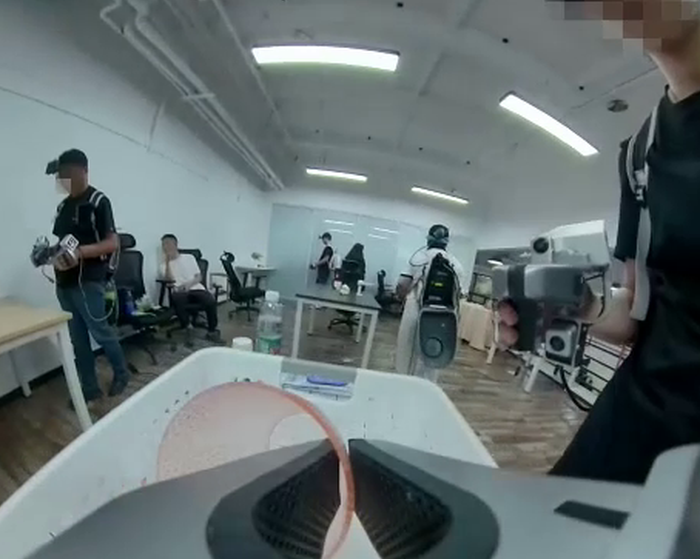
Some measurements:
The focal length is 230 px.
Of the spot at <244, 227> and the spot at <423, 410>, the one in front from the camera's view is the spot at <423, 410>.
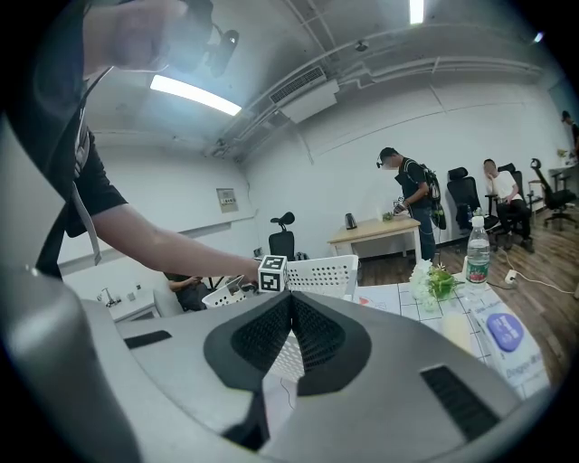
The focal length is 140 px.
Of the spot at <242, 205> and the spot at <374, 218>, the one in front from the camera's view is the spot at <374, 218>.
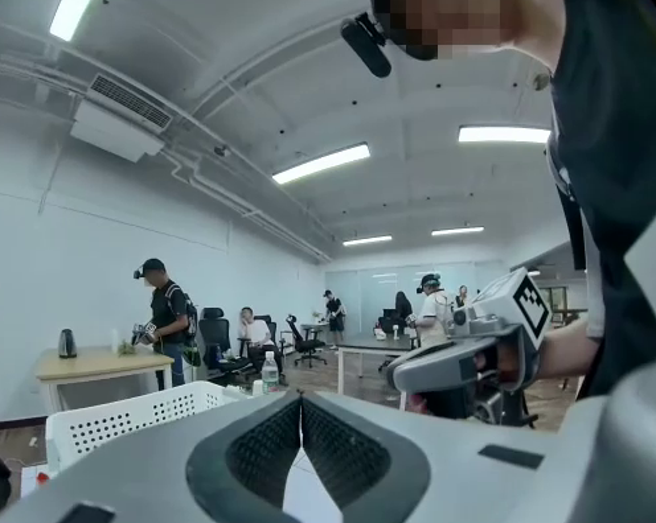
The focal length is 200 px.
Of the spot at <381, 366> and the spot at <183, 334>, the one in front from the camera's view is the spot at <183, 334>.
